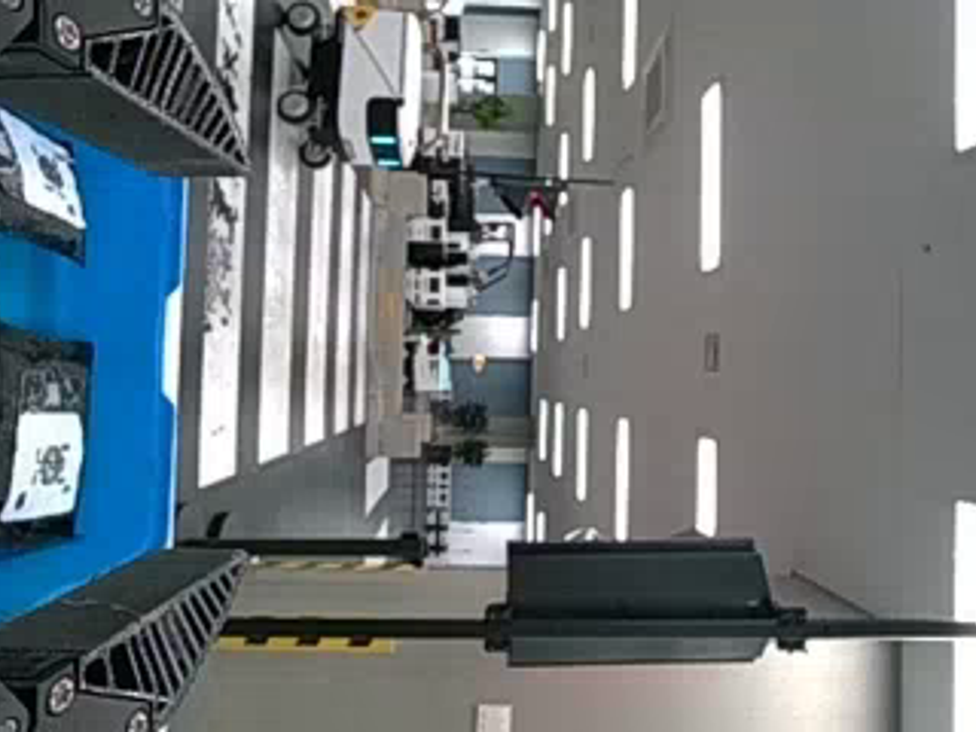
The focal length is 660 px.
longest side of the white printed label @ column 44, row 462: 64 mm
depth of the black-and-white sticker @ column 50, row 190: 387 mm
